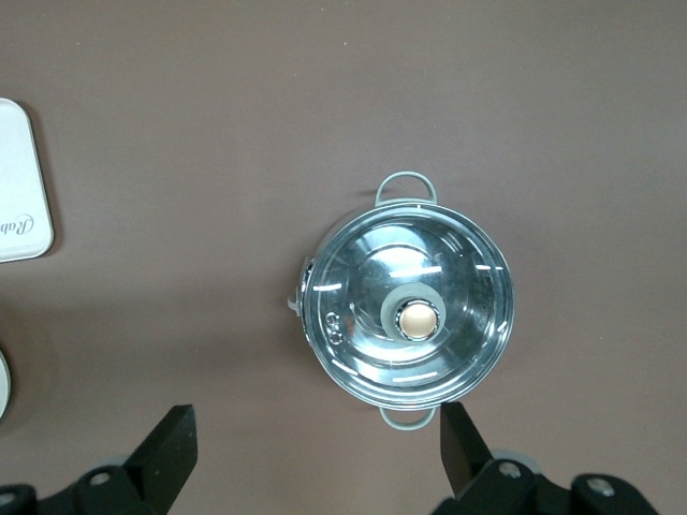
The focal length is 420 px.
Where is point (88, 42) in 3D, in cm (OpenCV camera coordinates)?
(-35.2, -29.7, 56.2)

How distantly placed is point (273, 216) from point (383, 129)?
19.7 cm

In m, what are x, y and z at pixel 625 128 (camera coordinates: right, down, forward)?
(0.394, -0.185, 0.581)

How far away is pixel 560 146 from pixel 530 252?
0.509 feet

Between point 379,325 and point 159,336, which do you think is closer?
point 379,325

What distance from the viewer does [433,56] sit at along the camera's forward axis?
570 millimetres

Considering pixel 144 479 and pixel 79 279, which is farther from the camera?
pixel 79 279

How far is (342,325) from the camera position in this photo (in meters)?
0.474

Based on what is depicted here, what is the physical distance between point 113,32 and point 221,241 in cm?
32.0

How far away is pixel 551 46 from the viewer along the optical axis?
1.873 ft

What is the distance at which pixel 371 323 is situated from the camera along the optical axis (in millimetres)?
557

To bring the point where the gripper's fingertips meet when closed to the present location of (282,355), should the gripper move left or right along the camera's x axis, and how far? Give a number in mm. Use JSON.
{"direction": "left", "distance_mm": 81}

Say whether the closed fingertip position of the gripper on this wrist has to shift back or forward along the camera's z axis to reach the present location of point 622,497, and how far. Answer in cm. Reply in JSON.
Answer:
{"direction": "back", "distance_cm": 7.3}

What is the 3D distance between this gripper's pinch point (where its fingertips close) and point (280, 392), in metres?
0.473

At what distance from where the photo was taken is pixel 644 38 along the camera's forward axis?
571 mm

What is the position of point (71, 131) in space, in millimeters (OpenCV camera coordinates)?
(-382, -178, 572)

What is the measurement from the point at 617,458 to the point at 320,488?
45.3 centimetres

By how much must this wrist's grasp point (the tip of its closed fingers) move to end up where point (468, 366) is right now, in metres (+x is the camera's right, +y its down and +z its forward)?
(0.154, 0.066, 0.323)

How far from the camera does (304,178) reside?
1.912ft

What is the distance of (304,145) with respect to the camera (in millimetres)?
579

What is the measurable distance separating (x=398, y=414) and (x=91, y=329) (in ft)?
1.503

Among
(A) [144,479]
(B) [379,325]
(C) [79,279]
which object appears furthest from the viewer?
(C) [79,279]

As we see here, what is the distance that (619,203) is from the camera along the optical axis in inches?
23.24

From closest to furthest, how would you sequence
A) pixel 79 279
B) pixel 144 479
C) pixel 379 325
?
pixel 144 479 → pixel 379 325 → pixel 79 279

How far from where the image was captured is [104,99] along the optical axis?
0.569 meters

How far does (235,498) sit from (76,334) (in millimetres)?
338

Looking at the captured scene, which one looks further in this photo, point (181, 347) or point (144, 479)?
point (181, 347)
